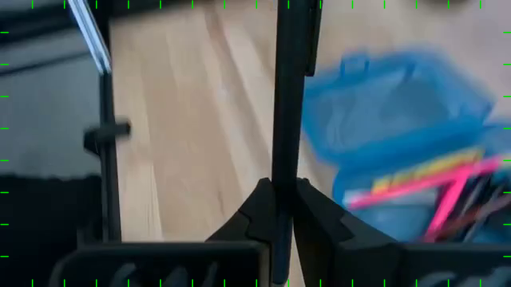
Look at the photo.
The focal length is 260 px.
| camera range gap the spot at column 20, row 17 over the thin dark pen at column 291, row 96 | 0.333 metres |
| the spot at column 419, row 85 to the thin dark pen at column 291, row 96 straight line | 0.341 metres |
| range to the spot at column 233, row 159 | 0.309 metres |
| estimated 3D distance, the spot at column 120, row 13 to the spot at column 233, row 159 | 0.342 metres |
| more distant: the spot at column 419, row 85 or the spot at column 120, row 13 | the spot at column 120, row 13 |
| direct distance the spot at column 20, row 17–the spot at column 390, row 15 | 0.600 metres |
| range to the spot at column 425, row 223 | 0.262 metres |
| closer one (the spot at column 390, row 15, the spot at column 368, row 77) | the spot at column 368, row 77 |
